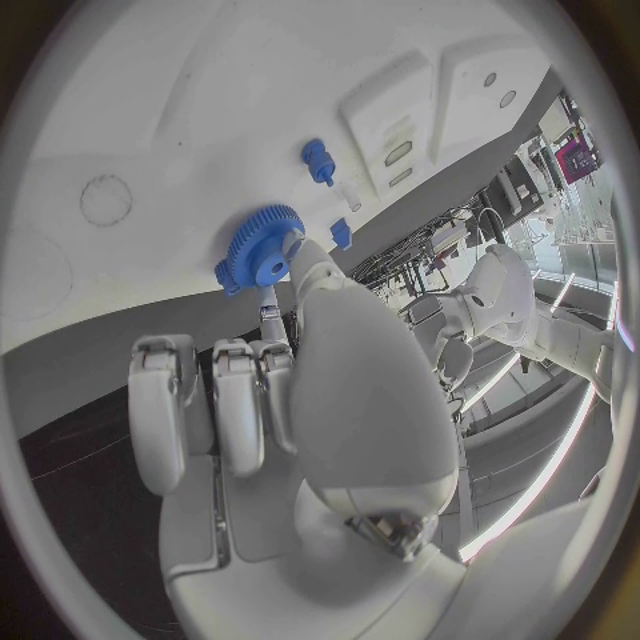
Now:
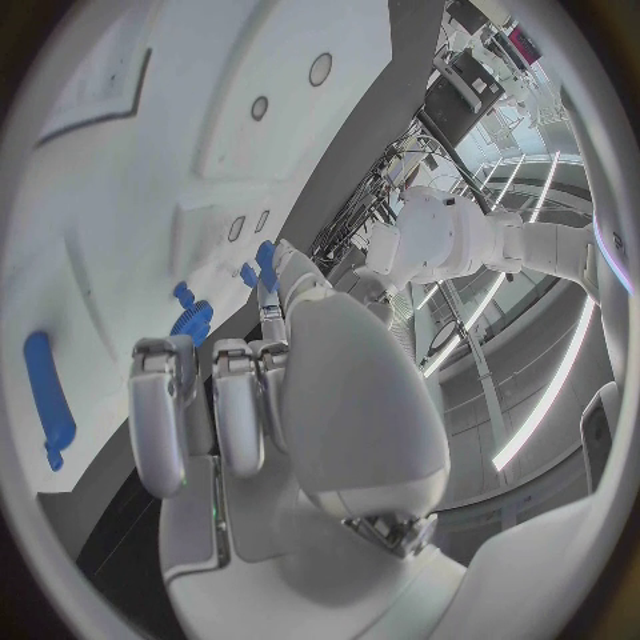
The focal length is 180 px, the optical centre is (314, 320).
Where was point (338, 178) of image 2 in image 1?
[420, 207]
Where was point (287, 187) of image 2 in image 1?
[424, 168]
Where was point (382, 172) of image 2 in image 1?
[434, 231]
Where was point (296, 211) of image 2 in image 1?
[390, 209]
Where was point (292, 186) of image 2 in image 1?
[423, 172]
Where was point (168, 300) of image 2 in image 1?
[293, 146]
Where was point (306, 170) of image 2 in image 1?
[435, 168]
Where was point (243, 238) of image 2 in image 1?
[383, 176]
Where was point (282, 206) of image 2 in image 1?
[406, 184]
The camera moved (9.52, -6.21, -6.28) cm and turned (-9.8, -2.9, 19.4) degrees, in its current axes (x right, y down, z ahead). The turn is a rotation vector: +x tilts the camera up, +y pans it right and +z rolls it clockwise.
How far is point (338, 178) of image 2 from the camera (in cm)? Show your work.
In image 1: (420, 207)
Lens distortion: too large to triangulate
Depth ≈ 30.2 cm
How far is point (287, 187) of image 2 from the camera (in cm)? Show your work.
In image 1: (424, 168)
Lens distortion: too large to triangulate
Depth ≈ 16.9 cm
